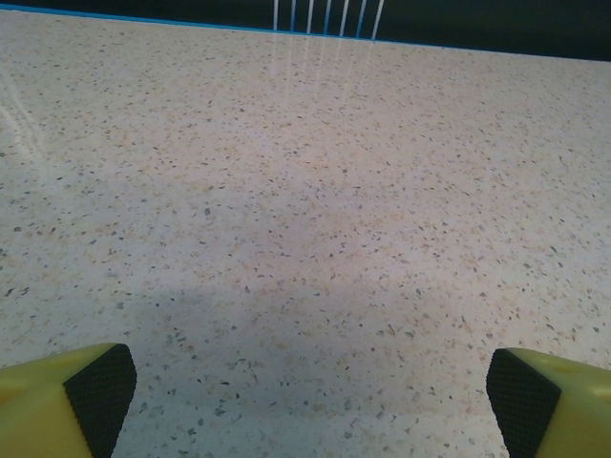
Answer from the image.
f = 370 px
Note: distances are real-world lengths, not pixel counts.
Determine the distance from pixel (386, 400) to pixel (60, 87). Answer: 31.5 cm
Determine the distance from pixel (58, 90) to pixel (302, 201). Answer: 21.3 cm
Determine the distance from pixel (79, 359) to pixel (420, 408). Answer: 13.7 cm
